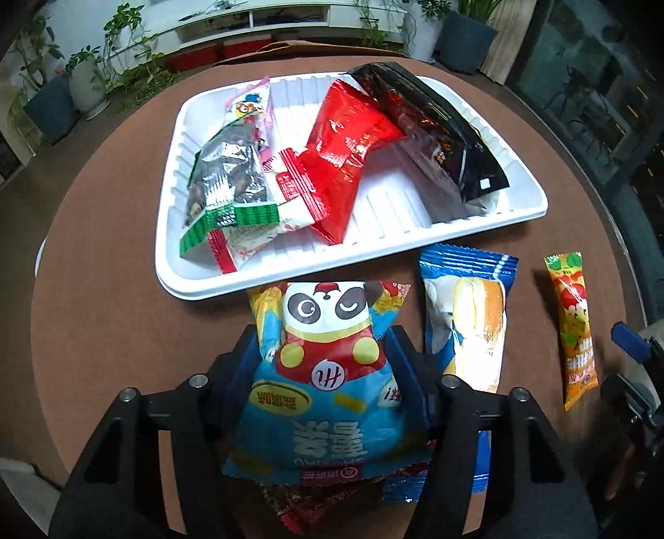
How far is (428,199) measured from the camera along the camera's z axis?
0.621 feet

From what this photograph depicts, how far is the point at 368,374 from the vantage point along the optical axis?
94 mm

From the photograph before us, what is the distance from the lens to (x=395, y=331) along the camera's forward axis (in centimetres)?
10.2

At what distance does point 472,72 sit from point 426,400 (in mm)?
2500

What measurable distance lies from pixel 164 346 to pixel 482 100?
498mm

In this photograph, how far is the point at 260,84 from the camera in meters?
0.19

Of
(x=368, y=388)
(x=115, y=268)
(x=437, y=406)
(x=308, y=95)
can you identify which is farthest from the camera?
(x=308, y=95)

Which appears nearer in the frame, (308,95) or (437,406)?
(437,406)

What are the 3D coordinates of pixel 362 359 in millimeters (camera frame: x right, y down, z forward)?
(15, 37, 96)

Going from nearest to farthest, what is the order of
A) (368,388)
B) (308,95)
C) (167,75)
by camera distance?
(368,388), (308,95), (167,75)

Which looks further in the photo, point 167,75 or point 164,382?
point 167,75

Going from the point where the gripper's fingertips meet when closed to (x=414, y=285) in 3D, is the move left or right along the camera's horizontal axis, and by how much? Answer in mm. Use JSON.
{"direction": "right", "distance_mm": 59}

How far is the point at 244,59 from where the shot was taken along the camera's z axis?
297mm

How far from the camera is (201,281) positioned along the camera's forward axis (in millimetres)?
112

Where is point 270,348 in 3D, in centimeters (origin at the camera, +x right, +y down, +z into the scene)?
(-2.2, 3.4, 10.0)

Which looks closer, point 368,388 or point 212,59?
point 368,388

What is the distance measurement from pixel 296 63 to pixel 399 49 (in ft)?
6.00

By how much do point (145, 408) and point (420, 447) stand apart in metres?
0.10

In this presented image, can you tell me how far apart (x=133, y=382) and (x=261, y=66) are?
1.307 ft

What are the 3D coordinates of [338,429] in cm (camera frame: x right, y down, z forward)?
(0.5, 6.3, 8.4)

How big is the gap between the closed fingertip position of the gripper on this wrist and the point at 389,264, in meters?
0.07

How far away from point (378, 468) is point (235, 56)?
205.6cm

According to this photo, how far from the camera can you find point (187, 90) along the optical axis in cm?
25.4

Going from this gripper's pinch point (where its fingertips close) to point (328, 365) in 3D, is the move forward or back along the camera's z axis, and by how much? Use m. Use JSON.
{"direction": "back", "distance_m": 0.035}

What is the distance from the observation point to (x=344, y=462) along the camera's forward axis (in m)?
0.08

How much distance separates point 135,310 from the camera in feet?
0.46

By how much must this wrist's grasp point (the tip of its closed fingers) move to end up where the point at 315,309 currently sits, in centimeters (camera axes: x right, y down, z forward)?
(-0.4, -1.6, -2.4)
